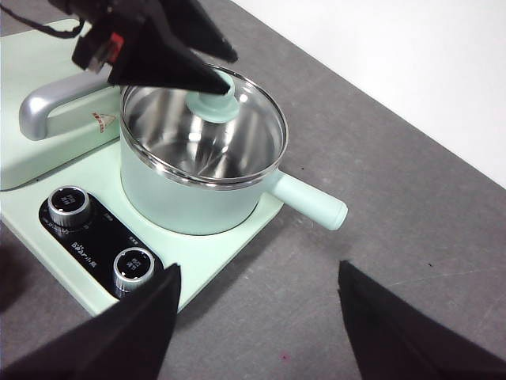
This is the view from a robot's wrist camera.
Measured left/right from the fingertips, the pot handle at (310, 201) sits 5.0 cm to the right.
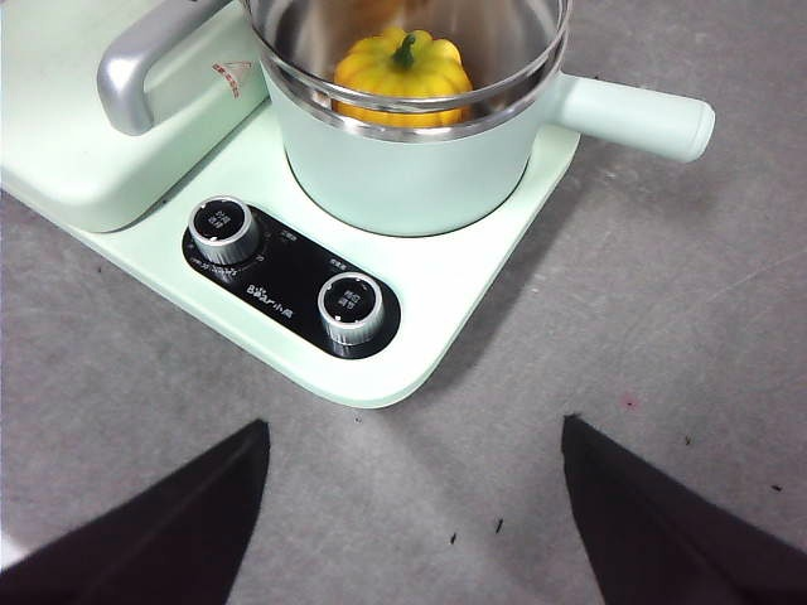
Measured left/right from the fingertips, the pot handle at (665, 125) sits 12.6 cm to the right.
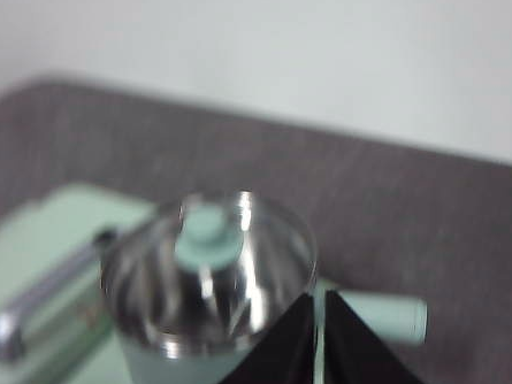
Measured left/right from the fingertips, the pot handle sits 22.2 cm to the left.
